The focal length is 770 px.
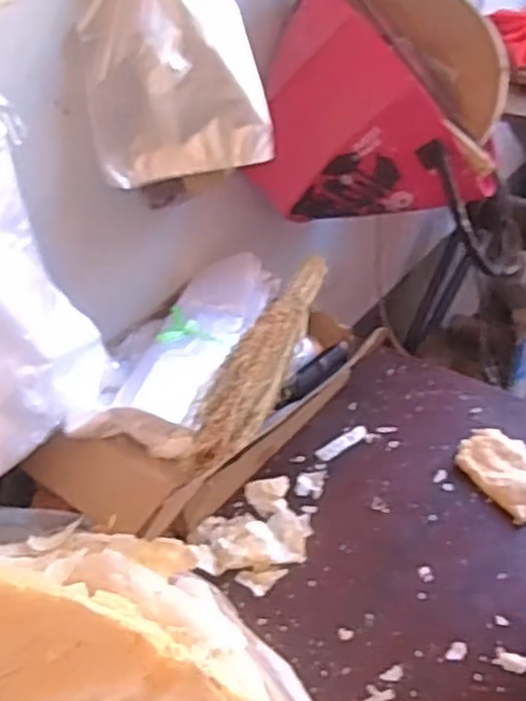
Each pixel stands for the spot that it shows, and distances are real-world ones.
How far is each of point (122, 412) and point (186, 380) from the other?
87 millimetres

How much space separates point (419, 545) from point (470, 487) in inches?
4.11

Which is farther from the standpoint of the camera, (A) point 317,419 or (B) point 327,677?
(A) point 317,419

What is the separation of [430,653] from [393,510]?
17.3 centimetres

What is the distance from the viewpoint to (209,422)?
0.824 m

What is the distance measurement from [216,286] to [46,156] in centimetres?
27.5

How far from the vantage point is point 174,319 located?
38.48 inches

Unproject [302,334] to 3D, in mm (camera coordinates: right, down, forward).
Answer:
(49, -18, 970)

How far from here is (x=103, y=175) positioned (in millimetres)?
886

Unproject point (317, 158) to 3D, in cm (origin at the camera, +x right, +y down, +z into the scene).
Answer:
(7.4, -25.8, 105.6)

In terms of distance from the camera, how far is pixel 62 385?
82.0 cm

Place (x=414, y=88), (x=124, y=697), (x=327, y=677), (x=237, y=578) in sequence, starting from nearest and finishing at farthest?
(x=124, y=697)
(x=327, y=677)
(x=237, y=578)
(x=414, y=88)

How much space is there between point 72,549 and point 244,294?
409 millimetres

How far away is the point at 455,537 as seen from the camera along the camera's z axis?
0.811m

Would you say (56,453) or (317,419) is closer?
(56,453)

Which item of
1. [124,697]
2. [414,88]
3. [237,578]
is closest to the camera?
[124,697]

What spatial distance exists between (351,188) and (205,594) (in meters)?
0.603

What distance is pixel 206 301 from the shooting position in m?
0.988

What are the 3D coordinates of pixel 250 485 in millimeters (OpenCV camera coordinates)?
(-14, 153, 856)

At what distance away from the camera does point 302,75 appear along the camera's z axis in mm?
1040

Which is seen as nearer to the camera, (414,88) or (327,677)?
(327,677)

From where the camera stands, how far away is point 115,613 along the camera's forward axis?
0.604m

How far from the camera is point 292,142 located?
1.057 metres
